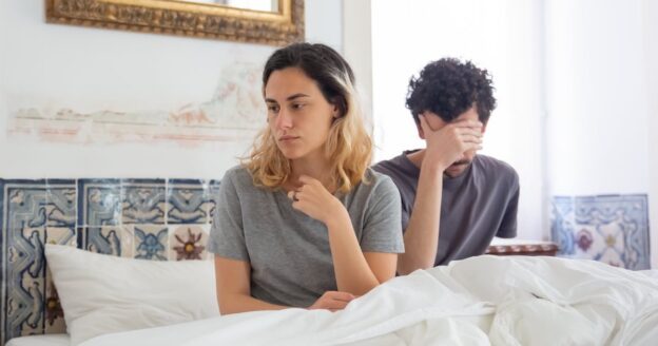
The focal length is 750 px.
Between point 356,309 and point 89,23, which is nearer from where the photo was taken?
point 356,309

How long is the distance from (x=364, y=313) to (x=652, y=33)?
1786 millimetres

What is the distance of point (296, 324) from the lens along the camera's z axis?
3.54 ft

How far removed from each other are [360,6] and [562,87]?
2.94ft

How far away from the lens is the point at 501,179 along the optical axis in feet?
6.77

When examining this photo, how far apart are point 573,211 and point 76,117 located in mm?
1844

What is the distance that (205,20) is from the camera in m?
2.33

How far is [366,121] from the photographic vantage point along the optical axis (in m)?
1.79

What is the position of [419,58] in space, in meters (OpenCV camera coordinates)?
(0.35, -0.44, 2.88)

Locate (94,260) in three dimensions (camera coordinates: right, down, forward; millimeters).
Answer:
(-641, 238, 2047)

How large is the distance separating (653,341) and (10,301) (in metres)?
1.67

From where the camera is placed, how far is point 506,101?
306 cm

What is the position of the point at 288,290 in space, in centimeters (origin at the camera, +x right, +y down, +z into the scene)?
(-9, 25, 159)

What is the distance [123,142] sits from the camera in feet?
7.22

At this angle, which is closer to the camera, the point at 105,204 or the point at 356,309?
the point at 356,309

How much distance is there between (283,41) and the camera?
8.11ft

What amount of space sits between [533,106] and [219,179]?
4.47 ft

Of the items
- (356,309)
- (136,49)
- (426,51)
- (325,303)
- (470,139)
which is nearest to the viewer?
(356,309)

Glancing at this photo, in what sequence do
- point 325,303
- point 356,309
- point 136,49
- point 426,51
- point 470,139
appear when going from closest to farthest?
1. point 356,309
2. point 325,303
3. point 470,139
4. point 136,49
5. point 426,51

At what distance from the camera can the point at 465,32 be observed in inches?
118

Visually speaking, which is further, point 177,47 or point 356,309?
point 177,47

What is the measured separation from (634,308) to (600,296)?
0.05 meters

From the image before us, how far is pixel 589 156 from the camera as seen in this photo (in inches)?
109
